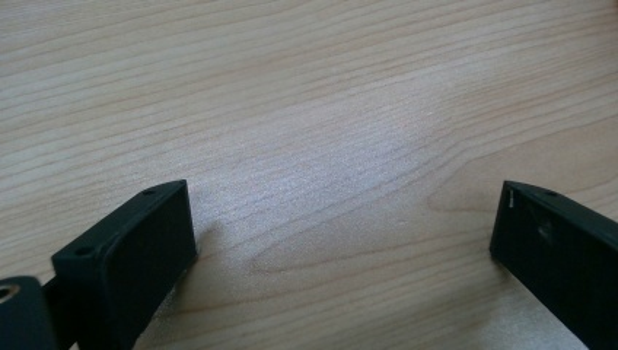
Given 10 inches, is point 216,228 nearer the camera than that?
Yep.
what's the gap in depth from point 478,315 to point 483,164
Tell me briefly.
About 0.8 inches further away.
i need the depth for point 181,70
Tell me briefly.
Roughly 5.2 inches.
Point 369,146 closer than 1.9 inches to the lens?
Nope.
how far apart point 194,245 and point 483,164
Tell me briefly.
Estimated: 4.0 inches.
Give me the depth of point 194,245. Tell me briefly.
Estimated at 3.9 inches.
